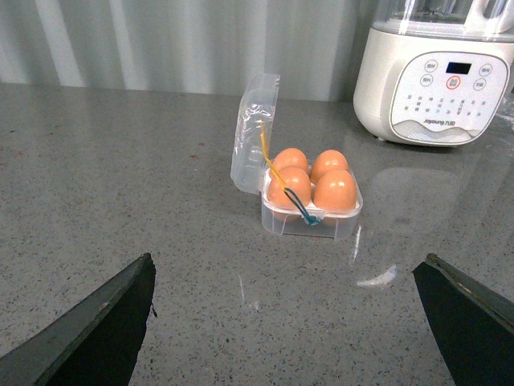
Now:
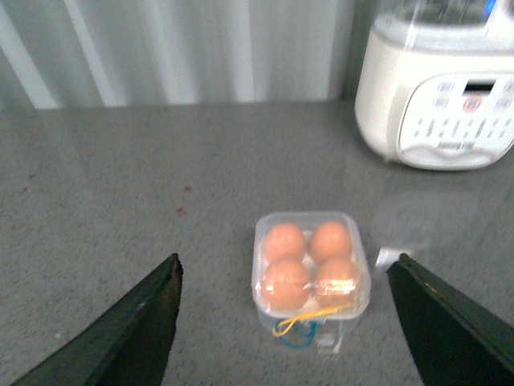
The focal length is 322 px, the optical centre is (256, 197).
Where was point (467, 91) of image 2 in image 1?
[448, 71]
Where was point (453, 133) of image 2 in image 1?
[437, 109]
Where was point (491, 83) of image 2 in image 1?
[469, 65]
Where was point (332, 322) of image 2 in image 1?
[329, 223]
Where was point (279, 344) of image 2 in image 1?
[281, 243]
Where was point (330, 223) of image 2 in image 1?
[330, 151]
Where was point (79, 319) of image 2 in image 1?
[99, 217]
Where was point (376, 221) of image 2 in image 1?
[369, 176]
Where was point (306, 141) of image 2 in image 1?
[308, 124]
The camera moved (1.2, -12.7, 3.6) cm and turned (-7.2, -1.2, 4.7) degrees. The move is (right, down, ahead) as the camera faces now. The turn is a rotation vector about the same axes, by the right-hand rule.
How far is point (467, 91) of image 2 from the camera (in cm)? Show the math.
Match in image 1: (448, 71)
Lens distortion: small
Corrected for the turn = (448, 71) rotated by (7.2, 1.2, -4.7) degrees = (456, 2)
Parallax in y = 2 − 91 = -89 px
Pixels from centre = 2 − 197 = -195 px
Depth = (focal length × move down − pixels from centre × move ahead) ÷ parallax = (322 × (-12.7) − (-195) × 3.6) ÷ (-89) = (-4089.4 − (-702)) ÷ (-89) = -3387.4 ÷ (-89) = 38.1 cm
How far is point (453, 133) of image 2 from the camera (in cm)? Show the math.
Match in image 1: (437, 109)
Lens distortion: small
Corrected for the turn = (437, 109) rotated by (7.2, 1.2, -4.7) degrees = (445, 46)
Parallax in y = 46 − 133 = -87 px
Pixels from centre = 46 − 197 = -151 px
Depth = (focal length × move down − pixels from centre × move ahead) ÷ parallax = (322 × (-12.7) − (-151) × 3.6) ÷ (-87) = (-4089.4 − (-543.6)) ÷ (-87) = -3545.8 ÷ (-87) = 40.8 cm
